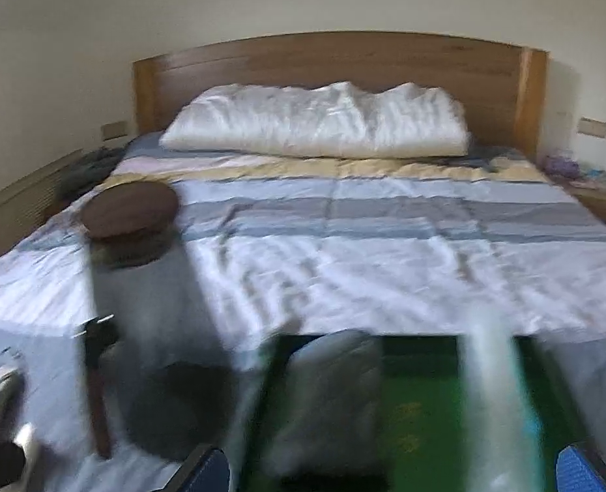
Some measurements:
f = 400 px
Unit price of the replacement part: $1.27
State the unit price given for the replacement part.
$1.27
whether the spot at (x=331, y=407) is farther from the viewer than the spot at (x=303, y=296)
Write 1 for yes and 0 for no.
0
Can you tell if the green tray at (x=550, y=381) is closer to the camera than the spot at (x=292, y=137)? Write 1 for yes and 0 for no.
1
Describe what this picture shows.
A blurry view of a bed with a striped cover and a long white pillow, with a tall grey object with a brown top and a green container holding a grey item in the foreground.
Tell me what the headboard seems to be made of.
The headboard seems to be made of wood.
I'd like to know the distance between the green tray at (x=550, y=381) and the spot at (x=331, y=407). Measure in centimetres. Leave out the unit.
23.2
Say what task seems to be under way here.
A gripper seems to be handling or sorting items in and around a container on a bed.
